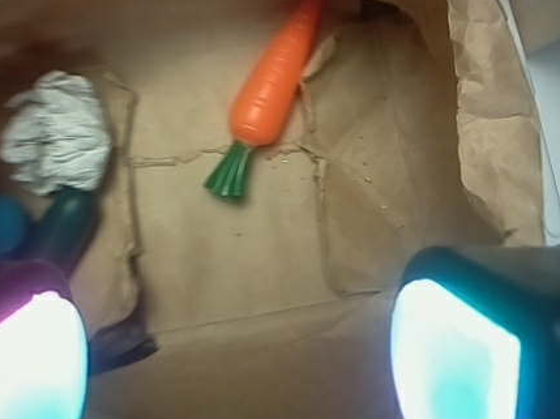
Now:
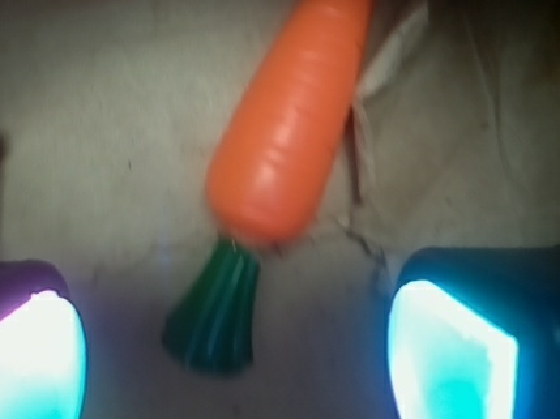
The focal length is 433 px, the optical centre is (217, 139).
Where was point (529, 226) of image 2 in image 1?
[408, 154]
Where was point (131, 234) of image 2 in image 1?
[192, 143]
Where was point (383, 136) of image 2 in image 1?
[322, 101]
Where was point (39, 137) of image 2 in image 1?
[152, 96]
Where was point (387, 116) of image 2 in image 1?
[324, 91]
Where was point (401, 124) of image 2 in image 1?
[333, 95]
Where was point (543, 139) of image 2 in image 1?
[416, 105]
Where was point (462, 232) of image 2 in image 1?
[366, 154]
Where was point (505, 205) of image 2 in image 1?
[394, 141]
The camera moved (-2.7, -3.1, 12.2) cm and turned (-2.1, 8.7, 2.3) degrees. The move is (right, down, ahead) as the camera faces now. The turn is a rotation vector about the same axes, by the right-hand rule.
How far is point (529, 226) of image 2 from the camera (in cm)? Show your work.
In image 1: (408, 154)
Lens distortion: too large to triangulate
Depth: about 12.6 cm
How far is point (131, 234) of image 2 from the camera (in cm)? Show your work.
In image 1: (192, 143)
Lens distortion: small
Without the rotation = (192, 143) rotated by (2.1, -8.7, -2.3) degrees = (125, 129)
Shift in y = 129 - 234 = -105 px
Pixels from centre = 129 - 139 = -10 px
Depth = (focal length * move down - pixels from centre * move ahead) / shift = (433 * (-3.1) - (-10) * 12.2) / (-105) = (-1342.3 - (-122)) / (-105) = -1220.3 / (-105) = 11.6 cm
